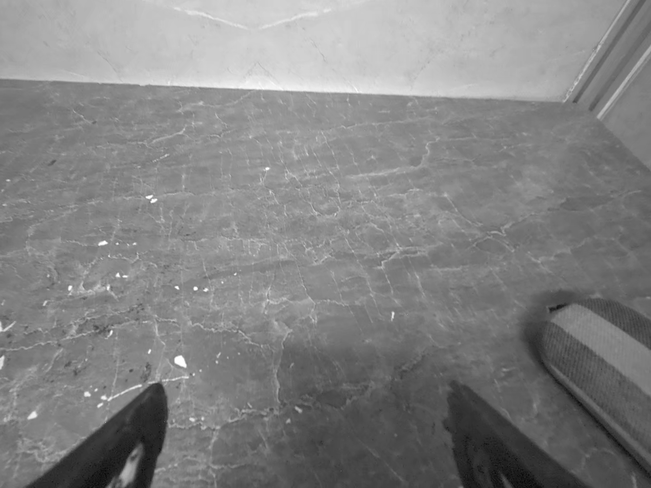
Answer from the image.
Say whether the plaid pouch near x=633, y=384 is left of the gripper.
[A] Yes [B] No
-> B
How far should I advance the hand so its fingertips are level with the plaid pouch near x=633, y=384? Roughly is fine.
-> 3 centimetres
